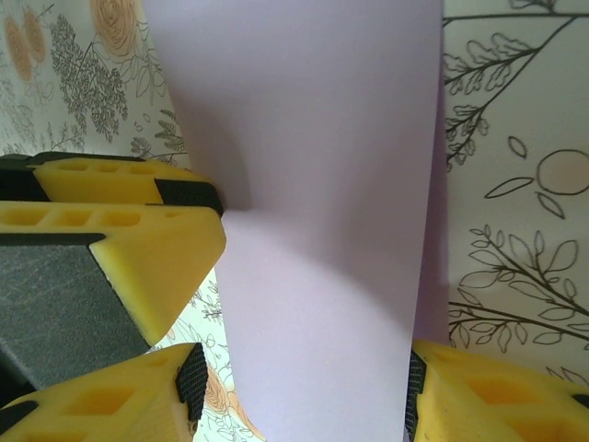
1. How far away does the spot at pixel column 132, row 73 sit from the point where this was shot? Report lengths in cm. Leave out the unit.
15.5
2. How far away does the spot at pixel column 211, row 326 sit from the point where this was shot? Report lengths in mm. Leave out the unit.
180
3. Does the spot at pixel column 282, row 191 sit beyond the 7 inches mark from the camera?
no
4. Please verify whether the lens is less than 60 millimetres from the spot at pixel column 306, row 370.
no
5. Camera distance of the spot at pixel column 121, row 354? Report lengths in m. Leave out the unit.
0.098
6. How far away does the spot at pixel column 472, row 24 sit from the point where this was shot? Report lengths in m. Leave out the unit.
0.069
